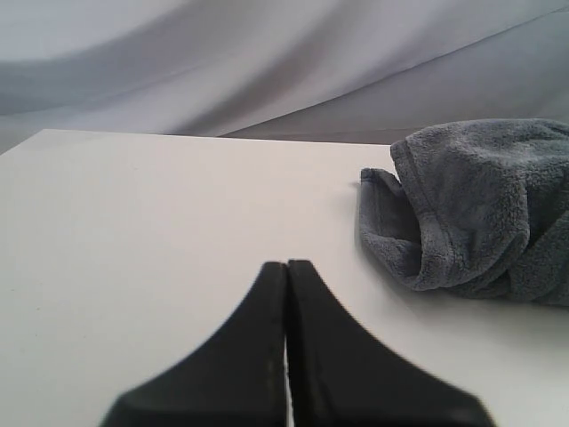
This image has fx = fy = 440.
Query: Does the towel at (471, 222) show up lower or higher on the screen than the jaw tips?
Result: Higher.
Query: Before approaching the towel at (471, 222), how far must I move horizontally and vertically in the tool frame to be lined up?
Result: 146 mm right, then 70 mm down.
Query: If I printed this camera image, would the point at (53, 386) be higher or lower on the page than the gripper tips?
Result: Lower.
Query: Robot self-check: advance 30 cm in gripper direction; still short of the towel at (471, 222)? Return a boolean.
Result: False
